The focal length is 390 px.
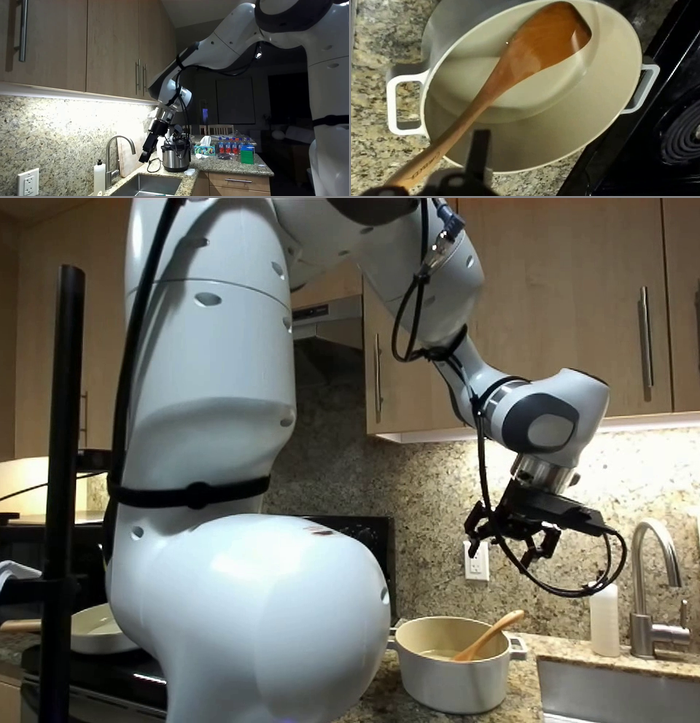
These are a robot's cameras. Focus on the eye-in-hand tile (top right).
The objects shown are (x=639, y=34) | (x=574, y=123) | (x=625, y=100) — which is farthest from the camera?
(x=639, y=34)

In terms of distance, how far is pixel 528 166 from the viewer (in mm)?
478

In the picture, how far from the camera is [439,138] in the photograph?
40.0 cm

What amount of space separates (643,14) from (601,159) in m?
0.249

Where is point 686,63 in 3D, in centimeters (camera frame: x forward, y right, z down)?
(54.2, 22.3, -4.8)

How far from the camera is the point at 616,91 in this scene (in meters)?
0.473

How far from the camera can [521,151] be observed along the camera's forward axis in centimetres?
49.6

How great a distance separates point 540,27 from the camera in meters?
0.450

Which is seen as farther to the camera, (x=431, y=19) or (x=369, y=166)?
(x=369, y=166)

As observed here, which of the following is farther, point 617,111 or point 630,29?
point 617,111

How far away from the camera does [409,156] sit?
0.565 m

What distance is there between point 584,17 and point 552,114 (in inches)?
5.43

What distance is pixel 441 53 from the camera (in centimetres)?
34.0

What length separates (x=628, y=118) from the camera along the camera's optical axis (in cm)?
59.5

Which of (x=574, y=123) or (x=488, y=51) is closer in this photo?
(x=488, y=51)

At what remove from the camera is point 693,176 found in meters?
0.764

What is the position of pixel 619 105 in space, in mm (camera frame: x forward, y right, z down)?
(470, 114, 9)

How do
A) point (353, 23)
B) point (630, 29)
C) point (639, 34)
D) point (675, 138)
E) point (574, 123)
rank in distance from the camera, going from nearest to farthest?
point (630, 29), point (353, 23), point (574, 123), point (639, 34), point (675, 138)

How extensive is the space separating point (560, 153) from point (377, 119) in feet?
0.780

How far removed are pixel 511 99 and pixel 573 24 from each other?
0.440 ft

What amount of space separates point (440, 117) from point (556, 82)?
0.170m

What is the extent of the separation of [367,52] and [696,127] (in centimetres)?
52.2

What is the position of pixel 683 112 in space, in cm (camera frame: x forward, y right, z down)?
(61.3, 24.8, 2.3)
